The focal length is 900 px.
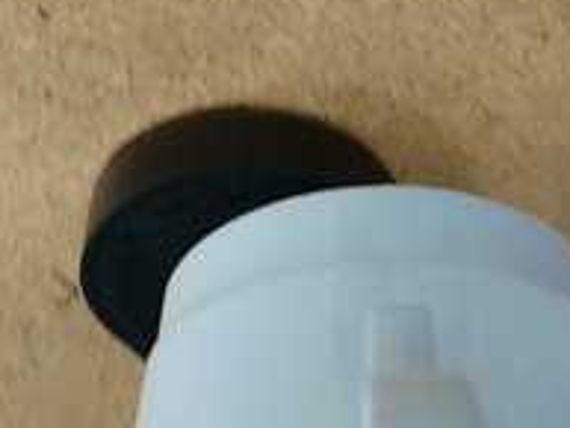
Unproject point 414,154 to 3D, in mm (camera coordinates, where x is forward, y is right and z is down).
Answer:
(319, 46, -21)

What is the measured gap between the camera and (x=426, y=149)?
0.317 meters

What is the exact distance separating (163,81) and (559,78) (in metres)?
0.129

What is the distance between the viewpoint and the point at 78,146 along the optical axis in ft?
1.034

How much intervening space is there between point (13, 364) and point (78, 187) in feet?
0.395

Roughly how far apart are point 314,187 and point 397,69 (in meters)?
0.047

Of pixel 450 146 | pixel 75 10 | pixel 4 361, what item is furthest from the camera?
pixel 4 361

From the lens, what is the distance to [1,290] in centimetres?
37.2

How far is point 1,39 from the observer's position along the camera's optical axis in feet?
0.933

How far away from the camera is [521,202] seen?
0.337 meters

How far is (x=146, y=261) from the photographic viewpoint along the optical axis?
1.027ft

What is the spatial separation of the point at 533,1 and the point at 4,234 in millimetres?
207

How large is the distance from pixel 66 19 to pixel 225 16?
0.157 feet

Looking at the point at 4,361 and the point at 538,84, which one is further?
the point at 4,361

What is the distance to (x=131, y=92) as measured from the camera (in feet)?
0.980

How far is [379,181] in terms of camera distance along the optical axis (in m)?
0.308

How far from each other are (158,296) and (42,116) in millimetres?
74

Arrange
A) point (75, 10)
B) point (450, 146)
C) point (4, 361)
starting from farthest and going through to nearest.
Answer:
point (4, 361)
point (450, 146)
point (75, 10)

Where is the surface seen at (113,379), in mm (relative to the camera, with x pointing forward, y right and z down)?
(419, -79, 77)

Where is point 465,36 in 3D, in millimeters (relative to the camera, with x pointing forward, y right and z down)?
(284, 56, -55)

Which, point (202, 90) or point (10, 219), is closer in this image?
point (202, 90)

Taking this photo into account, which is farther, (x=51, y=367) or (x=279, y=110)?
(x=51, y=367)

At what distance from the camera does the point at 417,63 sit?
0.291m
